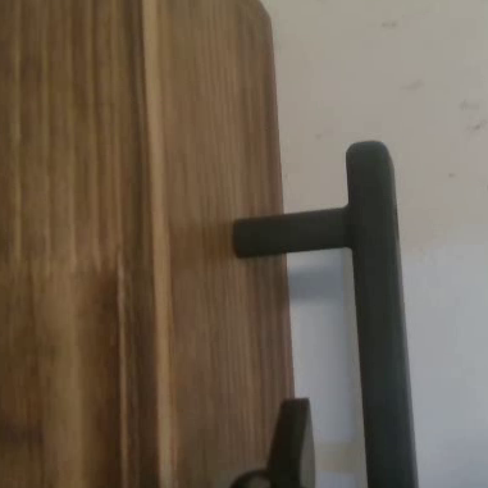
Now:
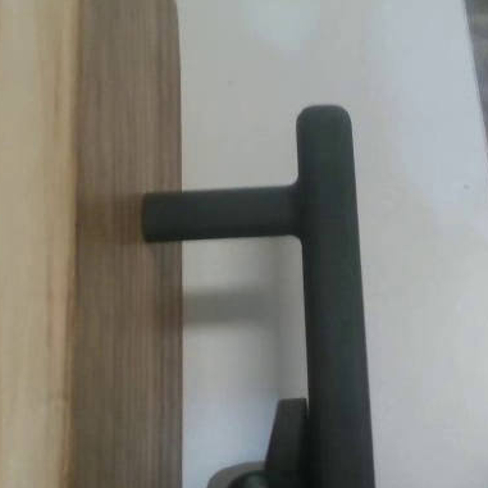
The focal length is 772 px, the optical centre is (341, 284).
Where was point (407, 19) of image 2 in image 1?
out of view
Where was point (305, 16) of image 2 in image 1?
out of view
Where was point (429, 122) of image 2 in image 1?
out of view
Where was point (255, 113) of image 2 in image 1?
out of view
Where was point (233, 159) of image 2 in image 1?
out of view
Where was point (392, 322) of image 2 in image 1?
out of view
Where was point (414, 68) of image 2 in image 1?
out of view
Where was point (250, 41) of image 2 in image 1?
out of view
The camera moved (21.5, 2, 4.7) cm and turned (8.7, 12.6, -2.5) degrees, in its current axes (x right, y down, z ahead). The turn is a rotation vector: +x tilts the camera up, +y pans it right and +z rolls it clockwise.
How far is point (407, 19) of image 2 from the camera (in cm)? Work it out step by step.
Match in image 1: out of view, so can't triangulate
Depth: about 29.5 cm
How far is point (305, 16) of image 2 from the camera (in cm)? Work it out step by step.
Match in image 1: out of view, so can't triangulate
Depth: about 29.6 cm
